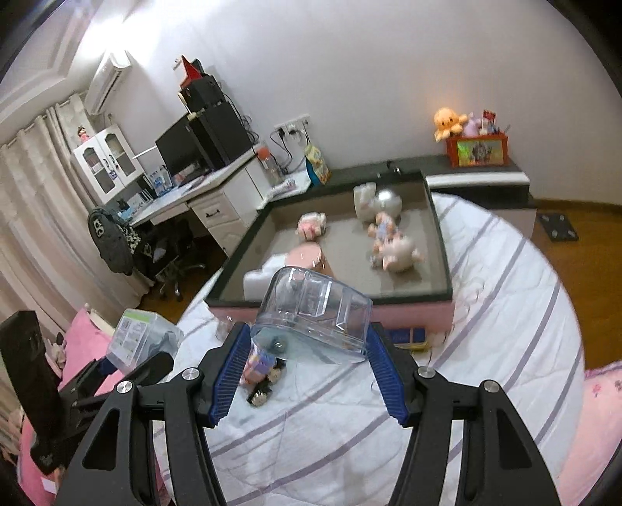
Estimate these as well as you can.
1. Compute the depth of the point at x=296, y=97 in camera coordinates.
1.121 m.
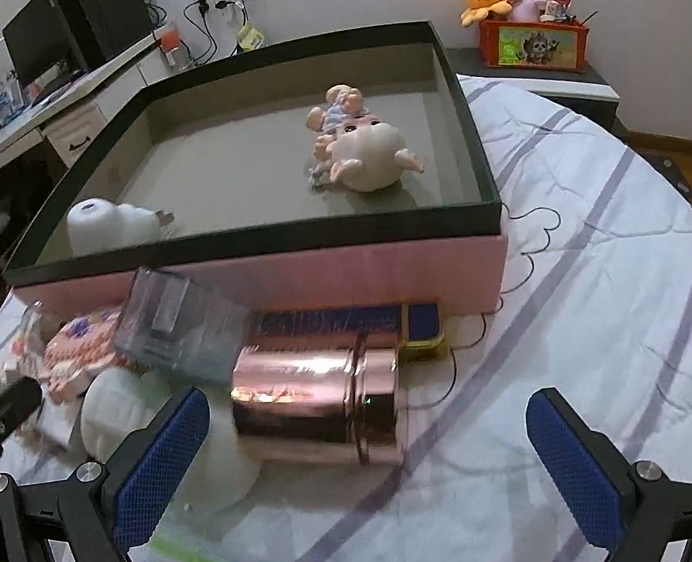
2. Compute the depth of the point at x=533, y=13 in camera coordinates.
0.796 m.
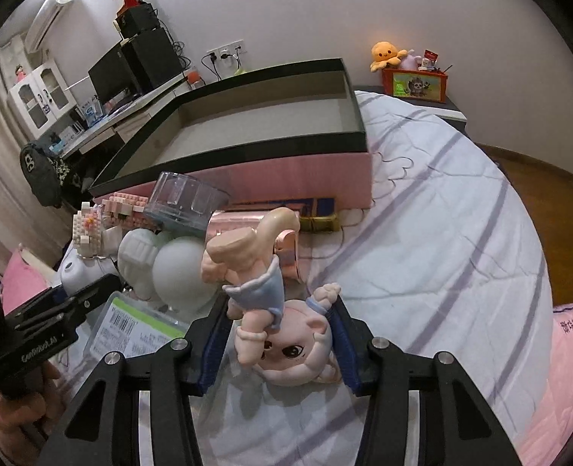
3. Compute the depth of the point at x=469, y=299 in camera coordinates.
0.098 m.
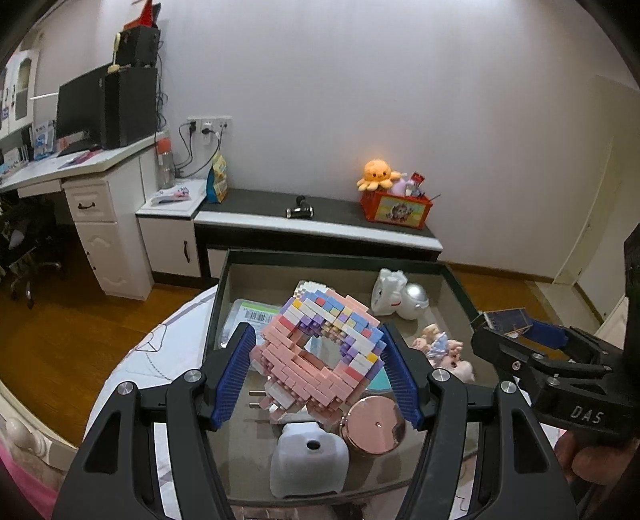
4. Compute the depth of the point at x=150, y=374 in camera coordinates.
0.175 m.
